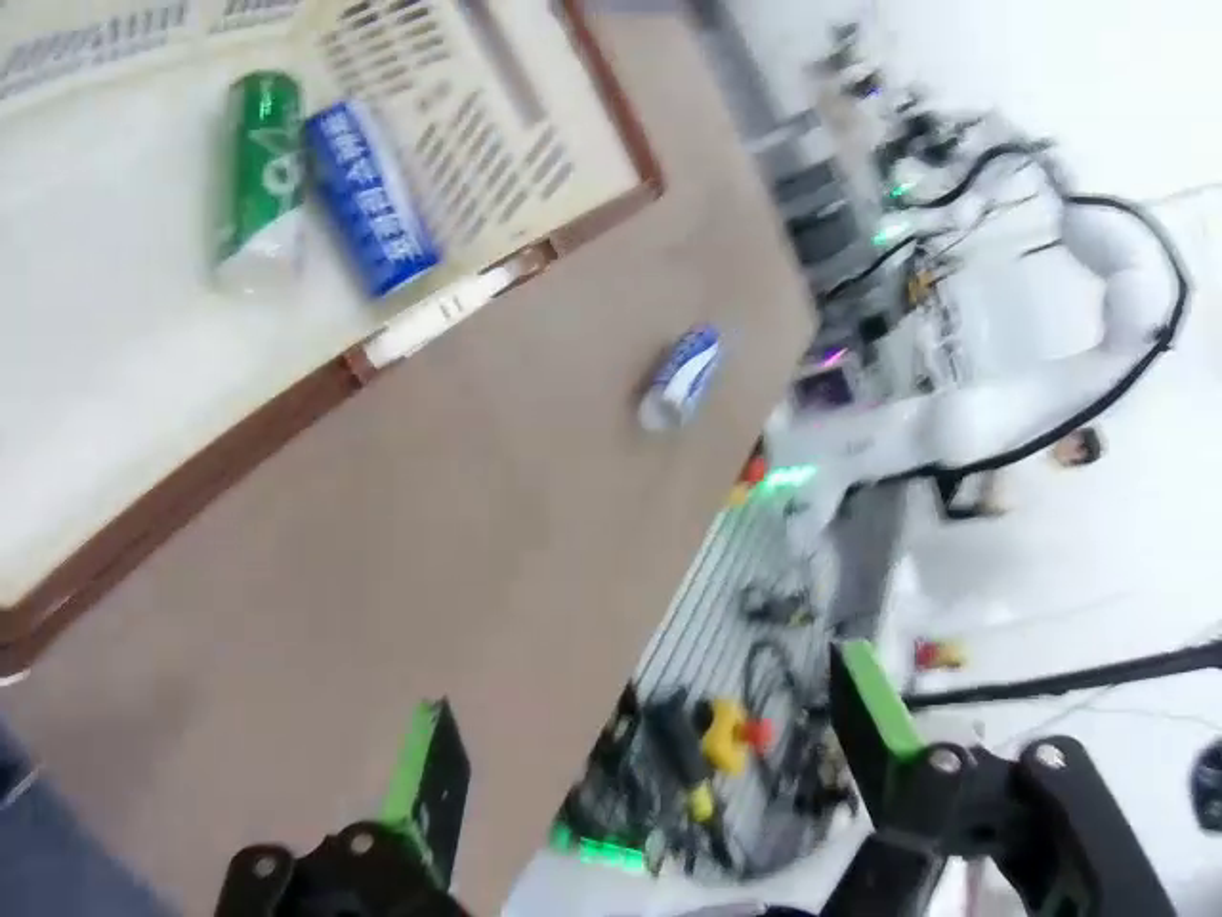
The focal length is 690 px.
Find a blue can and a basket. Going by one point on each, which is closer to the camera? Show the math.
Blue can: pixel (680, 381), depth ~ 65.2 cm
Basket: pixel (134, 363), depth ~ 28.9 cm
Compare the depths: 28.9 < 65.2
Closer to the camera: basket
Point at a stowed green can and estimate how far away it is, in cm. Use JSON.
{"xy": [260, 144], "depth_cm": 32.3}
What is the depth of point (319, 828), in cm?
33.5
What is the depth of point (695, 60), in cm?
91.0
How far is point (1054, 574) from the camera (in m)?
2.537
